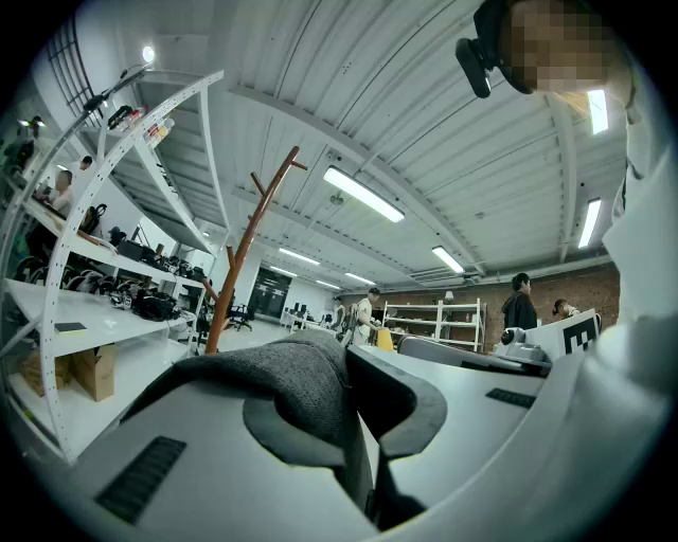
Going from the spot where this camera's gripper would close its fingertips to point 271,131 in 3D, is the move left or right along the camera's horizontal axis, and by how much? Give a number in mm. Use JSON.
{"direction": "left", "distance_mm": 836}

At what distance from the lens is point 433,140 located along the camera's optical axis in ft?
4.156

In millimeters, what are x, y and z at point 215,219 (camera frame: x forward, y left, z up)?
(1749, 1622, 663)

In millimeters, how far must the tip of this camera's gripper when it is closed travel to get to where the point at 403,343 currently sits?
53

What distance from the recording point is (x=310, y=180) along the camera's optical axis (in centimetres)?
225.5

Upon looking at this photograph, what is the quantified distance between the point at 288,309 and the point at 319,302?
1.130 m

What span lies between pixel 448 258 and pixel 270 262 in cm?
519.9

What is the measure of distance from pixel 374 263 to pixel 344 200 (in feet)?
8.264

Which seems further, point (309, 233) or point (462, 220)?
point (309, 233)

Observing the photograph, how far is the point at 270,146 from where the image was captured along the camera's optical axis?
68.18 inches

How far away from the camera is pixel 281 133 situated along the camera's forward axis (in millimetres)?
1546

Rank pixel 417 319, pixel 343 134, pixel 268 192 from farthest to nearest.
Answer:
pixel 417 319
pixel 343 134
pixel 268 192

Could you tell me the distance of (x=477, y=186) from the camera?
1577 mm

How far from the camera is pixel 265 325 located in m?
5.603

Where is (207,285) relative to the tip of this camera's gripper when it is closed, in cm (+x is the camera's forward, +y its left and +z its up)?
(29.8, 41.2, 0.6)

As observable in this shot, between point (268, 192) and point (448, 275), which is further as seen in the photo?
point (448, 275)

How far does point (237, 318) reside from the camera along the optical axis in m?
4.888

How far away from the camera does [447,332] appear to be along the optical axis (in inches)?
139.37

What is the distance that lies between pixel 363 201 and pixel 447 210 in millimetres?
1388

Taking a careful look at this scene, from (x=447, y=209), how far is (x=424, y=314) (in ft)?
10.484

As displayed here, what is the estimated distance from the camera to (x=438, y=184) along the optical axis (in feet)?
5.857

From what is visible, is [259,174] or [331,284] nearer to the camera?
[259,174]

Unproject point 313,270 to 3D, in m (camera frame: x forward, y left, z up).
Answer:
(5.426, 0.891, -0.020)

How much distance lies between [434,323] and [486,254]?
211.2 cm

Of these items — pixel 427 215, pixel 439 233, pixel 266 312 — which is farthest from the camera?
pixel 266 312

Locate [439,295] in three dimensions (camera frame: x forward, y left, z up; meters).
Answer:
(4.128, -2.870, -0.748)

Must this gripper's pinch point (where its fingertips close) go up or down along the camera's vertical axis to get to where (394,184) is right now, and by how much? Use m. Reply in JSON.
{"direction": "up", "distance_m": 1.095}
